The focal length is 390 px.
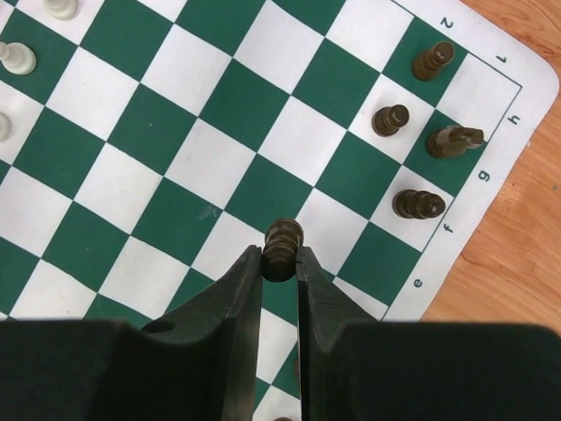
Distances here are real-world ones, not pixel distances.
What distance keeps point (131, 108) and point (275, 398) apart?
0.601ft

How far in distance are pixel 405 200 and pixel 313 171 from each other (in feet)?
0.173

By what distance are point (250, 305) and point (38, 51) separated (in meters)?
0.197

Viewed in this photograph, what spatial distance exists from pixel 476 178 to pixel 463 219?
0.025 meters

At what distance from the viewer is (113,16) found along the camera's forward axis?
20.8 centimetres

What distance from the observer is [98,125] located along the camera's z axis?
0.213 m

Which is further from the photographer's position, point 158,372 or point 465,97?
point 465,97

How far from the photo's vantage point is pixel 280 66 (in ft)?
0.697

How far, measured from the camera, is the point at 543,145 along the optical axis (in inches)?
8.66

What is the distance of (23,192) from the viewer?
21.5 cm

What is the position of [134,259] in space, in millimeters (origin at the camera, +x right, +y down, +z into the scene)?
(-81, 27, 219)

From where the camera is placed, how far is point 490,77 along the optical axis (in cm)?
21.5

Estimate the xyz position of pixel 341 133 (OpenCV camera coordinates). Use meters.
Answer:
(0.035, -0.043, 0.216)

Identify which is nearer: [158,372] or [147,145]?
[158,372]

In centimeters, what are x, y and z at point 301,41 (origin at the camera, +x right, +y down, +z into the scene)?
(1.2, -9.3, 21.1)

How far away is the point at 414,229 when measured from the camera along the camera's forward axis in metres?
0.222

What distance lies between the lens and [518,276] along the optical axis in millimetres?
226

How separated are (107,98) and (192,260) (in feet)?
0.327

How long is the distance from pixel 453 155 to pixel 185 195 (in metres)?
0.147

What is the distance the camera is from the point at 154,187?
8.50 inches
